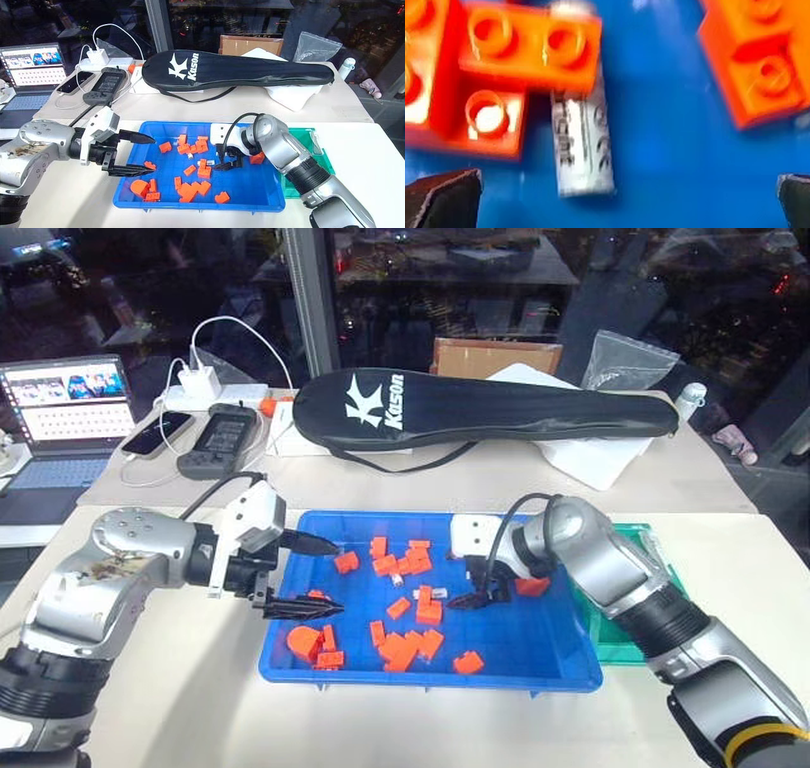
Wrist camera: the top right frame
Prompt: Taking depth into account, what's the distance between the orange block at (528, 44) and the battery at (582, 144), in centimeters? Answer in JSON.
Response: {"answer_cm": 2.4}

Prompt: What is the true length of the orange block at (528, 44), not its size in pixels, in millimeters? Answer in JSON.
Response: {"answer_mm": 27}

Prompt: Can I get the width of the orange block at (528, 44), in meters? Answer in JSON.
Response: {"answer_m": 0.017}

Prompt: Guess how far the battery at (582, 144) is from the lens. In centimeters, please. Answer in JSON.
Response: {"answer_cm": 11.4}

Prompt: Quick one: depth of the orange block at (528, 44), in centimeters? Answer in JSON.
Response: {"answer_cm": 10.9}

